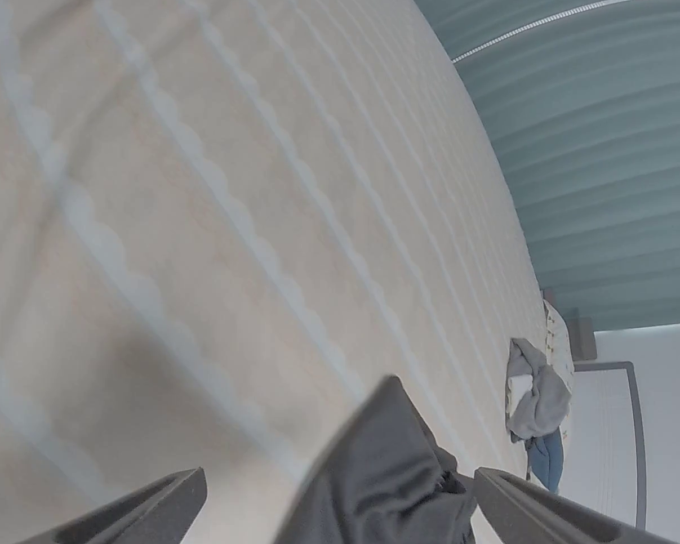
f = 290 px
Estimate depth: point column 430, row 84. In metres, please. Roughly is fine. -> 0.60 metres
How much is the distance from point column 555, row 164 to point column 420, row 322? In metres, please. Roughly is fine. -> 1.42 metres
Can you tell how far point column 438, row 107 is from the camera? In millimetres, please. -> 587 millimetres
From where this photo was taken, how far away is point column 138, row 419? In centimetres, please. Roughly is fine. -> 10 centimetres
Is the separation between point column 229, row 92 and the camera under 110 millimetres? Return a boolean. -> false
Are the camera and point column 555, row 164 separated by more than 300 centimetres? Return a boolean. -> false
